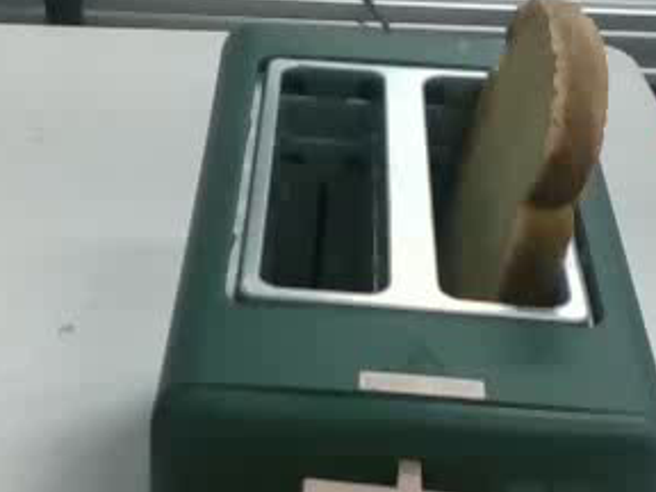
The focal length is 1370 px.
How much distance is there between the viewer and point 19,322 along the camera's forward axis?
1.999ft

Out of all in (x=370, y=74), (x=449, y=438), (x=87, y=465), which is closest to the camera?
(x=449, y=438)

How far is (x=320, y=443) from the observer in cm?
31.6

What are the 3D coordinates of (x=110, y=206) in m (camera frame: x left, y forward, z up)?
(0.109, 0.692, 0.020)

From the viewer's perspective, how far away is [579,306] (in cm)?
35.5

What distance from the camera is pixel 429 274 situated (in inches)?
14.29

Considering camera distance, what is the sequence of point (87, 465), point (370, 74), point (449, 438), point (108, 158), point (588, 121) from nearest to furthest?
point (449, 438) → point (588, 121) → point (370, 74) → point (87, 465) → point (108, 158)

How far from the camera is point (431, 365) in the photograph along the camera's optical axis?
329 millimetres

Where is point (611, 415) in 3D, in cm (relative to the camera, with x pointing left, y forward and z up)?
(-6.6, 32.2, -4.0)

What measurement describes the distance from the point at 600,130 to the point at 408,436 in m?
0.10

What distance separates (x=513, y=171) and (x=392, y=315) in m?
0.06

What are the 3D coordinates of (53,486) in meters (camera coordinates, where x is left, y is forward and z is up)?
(0.105, 0.524, -0.092)

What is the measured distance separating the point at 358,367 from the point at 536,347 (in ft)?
0.15

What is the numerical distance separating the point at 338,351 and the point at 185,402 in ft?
0.13

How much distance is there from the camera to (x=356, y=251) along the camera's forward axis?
493 mm

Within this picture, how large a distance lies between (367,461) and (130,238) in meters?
0.37

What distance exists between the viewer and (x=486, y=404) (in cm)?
31.9

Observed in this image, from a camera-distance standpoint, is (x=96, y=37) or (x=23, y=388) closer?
(x=23, y=388)

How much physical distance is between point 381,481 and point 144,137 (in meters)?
0.46

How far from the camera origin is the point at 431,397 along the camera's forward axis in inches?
12.58

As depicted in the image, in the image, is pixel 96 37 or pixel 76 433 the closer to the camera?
pixel 76 433

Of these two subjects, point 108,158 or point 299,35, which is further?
point 108,158

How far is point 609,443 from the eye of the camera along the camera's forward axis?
31.9 cm
